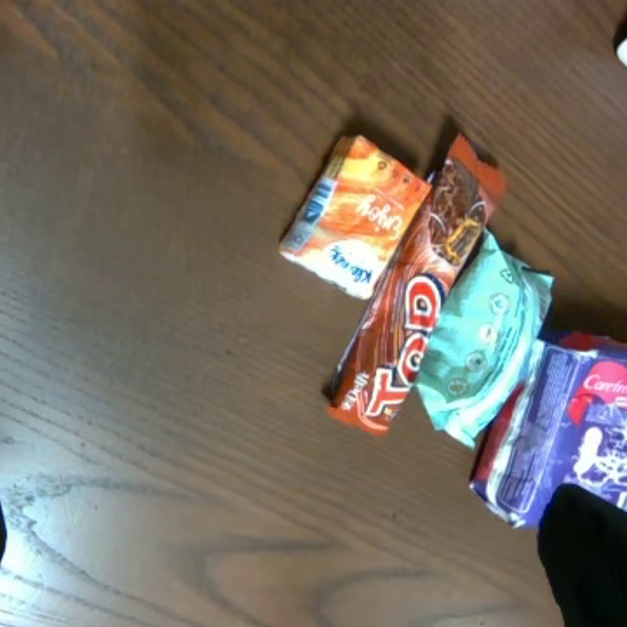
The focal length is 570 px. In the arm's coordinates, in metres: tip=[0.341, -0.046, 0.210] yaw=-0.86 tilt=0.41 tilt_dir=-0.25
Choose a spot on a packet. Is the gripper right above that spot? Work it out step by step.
Packet: at (366, 194)
Going straight down, the gripper lands at: (125, 291)
Gap right in the picture: about 0.120 m
Gap up in the picture: about 0.051 m
Picture right, in the arm's axes = (cos(yaw), sin(yaw)) = (cos(-0.86), sin(-0.86)) = (0.652, -0.758)
Picture up, in the arm's axes = (-sin(yaw), cos(yaw)) = (0.758, 0.652)
Move = gap right * picture right + gap up * picture up = 0.120 * (0.652, -0.758) + 0.051 * (0.758, 0.652) = (0.117, -0.058) m
Goal = tip + move = (0.341, -0.046) + (0.117, -0.058) = (0.458, -0.104) m
Distance to move = sqrt(0.117^2 + (-0.058)^2) = 0.131 m
Lined up (within 0.02 m)? 0.131 >= 0.02, so no
